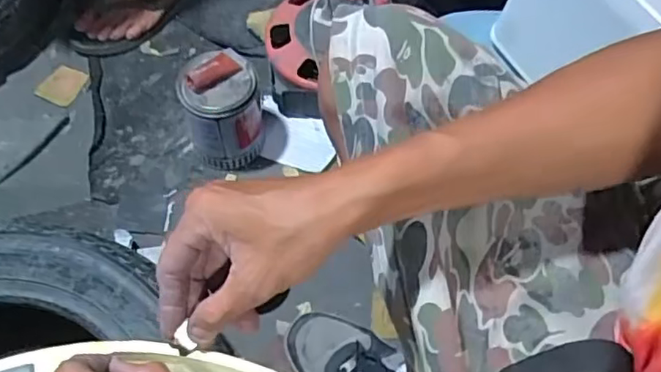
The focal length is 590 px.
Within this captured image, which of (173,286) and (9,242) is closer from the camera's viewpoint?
(173,286)

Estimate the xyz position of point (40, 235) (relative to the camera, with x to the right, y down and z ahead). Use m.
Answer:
(-0.324, 0.055, 0.630)

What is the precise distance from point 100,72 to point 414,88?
65.9 cm

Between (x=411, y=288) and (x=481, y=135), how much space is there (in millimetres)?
122

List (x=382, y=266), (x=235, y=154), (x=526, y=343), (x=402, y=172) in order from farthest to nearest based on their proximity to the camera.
(x=235, y=154) > (x=382, y=266) > (x=526, y=343) > (x=402, y=172)

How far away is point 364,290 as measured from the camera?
2.496 ft

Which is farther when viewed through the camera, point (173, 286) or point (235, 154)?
point (235, 154)

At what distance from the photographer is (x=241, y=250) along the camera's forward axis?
333 mm

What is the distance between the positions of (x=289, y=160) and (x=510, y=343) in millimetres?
511

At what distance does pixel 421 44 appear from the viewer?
43.6 centimetres

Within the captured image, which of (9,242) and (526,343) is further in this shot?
(9,242)

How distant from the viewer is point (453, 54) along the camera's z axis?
438 mm

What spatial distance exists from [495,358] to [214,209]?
0.703 feet

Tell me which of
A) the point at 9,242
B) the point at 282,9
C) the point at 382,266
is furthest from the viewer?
the point at 282,9

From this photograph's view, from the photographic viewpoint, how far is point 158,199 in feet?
2.698

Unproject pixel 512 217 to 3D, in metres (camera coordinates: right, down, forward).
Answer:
(0.128, 0.023, 0.426)

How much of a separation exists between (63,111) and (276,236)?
0.685m

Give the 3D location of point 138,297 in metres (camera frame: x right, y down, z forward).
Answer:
(-0.204, 0.118, 0.602)

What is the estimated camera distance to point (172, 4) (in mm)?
973

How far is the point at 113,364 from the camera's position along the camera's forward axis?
1.117 feet

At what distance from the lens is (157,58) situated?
942mm

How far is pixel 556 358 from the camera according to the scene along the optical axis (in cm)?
34.6

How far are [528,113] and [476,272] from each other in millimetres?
123
